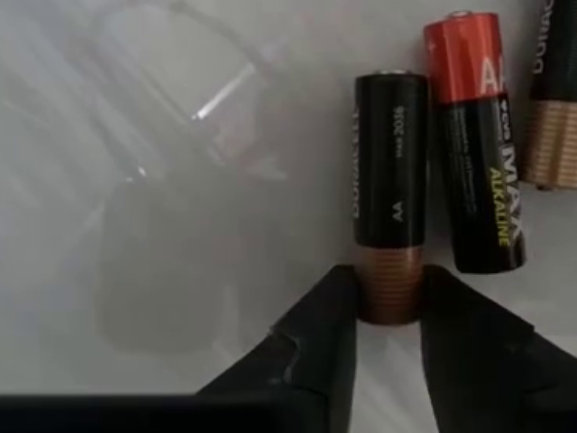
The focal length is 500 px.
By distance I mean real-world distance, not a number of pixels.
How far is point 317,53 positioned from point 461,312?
6.2 centimetres

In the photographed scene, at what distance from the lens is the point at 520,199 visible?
4.22 inches

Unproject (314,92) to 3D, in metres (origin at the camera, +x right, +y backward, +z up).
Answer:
(0.006, -0.108, 0.027)

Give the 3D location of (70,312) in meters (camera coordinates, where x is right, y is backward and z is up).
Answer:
(-0.051, -0.126, -0.023)

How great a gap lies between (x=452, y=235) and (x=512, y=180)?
0.02 m

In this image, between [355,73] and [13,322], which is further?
[13,322]

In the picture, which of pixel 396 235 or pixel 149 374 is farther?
pixel 149 374

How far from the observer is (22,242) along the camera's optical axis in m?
0.12

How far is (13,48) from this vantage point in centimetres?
11.5

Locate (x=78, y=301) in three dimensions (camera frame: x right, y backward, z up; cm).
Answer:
(-4.9, -12.5, -2.0)

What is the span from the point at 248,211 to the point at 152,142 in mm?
26

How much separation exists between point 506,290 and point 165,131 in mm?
85

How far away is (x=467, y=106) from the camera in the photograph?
9.3 cm

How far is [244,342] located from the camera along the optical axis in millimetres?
122

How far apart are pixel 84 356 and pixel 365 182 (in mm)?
80

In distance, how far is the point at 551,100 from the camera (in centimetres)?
9.3

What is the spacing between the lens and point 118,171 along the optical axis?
0.385ft

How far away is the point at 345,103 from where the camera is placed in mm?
108

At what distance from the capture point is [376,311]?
10.3 centimetres

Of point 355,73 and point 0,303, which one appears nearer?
point 355,73

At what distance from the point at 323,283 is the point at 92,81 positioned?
0.223ft
